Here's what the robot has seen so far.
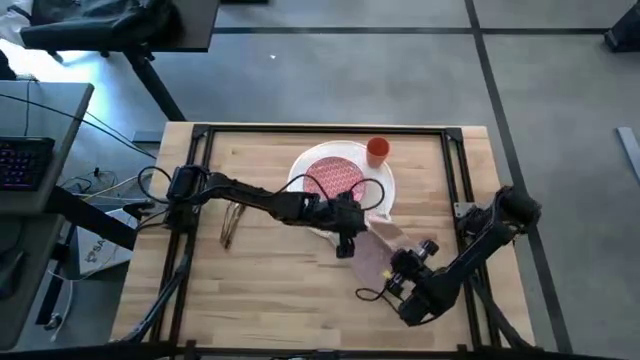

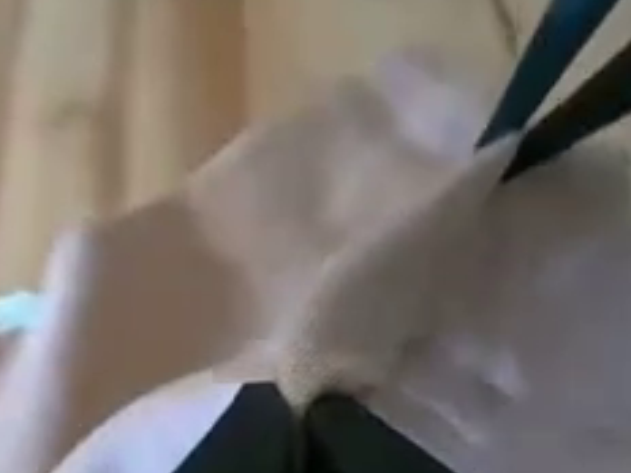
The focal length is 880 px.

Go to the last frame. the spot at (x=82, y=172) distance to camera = 11.9 inches
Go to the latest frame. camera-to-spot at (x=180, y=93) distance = 12.8 inches
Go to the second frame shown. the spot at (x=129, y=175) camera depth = 11.9 inches
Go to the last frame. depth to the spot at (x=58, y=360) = 9.4 inches
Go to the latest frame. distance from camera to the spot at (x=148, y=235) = 10.8 inches
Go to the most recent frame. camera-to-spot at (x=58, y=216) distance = 11.4 inches
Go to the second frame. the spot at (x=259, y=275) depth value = 10.9 inches
